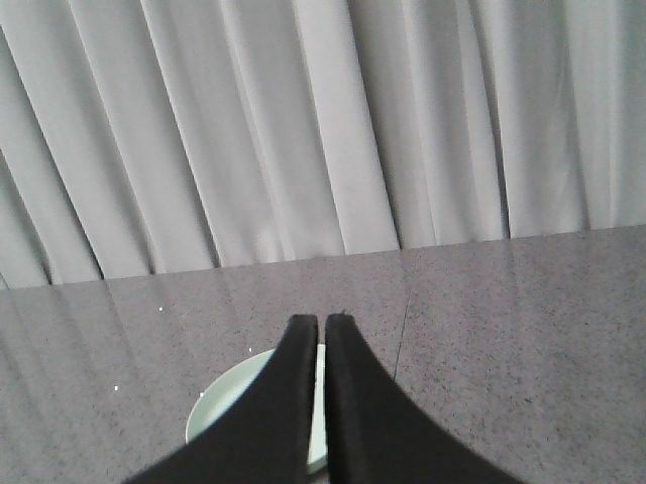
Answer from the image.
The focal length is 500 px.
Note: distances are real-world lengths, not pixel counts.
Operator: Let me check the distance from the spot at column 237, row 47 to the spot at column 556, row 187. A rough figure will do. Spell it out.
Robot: five hundred twenty-one millimetres
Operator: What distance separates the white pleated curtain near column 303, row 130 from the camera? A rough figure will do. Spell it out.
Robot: eight hundred nine millimetres
